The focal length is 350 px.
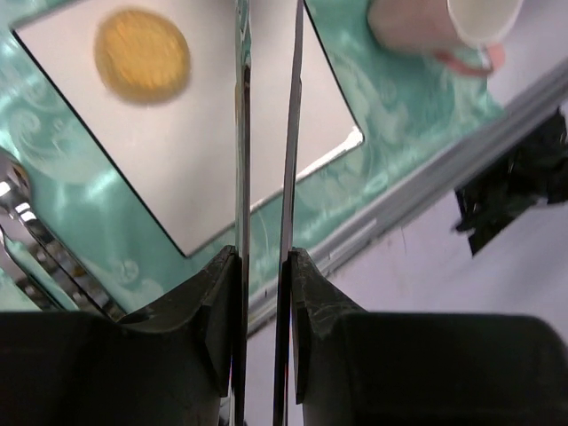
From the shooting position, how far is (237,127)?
314mm

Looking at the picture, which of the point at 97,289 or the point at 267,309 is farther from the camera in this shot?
the point at 267,309

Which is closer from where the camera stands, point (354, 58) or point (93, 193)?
point (93, 193)

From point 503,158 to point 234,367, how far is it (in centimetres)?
49.1

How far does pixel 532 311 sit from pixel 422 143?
1.394 feet

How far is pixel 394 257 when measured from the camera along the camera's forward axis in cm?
44.5

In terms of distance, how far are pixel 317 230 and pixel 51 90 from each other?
10.79 inches

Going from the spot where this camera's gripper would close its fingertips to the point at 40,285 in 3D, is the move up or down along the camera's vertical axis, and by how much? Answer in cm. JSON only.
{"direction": "down", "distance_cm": 4.3}

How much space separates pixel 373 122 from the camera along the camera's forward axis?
37.8 cm

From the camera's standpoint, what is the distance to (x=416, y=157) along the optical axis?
0.413 metres

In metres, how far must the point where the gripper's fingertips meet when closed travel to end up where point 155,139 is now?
0.191

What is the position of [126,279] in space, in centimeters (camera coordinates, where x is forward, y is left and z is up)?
(32.9, 14.3, -5.9)

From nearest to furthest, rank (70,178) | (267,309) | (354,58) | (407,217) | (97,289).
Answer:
(70,178) < (97,289) < (354,58) < (267,309) < (407,217)

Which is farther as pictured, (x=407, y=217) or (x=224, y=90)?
(x=407, y=217)

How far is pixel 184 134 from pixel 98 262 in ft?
0.460

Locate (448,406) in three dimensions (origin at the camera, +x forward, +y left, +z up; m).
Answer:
(0.028, -0.014, -0.016)

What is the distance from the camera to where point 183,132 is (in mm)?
300

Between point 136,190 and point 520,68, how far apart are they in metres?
0.482

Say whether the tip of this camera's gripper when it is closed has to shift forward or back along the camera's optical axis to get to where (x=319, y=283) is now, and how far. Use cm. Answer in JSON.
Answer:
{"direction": "back", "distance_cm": 4.8}

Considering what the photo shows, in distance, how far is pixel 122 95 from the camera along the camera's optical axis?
257 mm

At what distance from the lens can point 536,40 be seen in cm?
43.5

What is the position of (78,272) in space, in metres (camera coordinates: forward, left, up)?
(0.302, 0.174, -0.049)

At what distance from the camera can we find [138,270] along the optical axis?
33.0cm

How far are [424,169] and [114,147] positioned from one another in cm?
34.4

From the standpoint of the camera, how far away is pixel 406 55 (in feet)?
1.215

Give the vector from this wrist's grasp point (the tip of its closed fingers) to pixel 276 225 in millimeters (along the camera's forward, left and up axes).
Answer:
(219, -4, 7)

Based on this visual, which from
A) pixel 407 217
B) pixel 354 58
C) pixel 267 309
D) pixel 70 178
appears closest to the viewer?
pixel 70 178
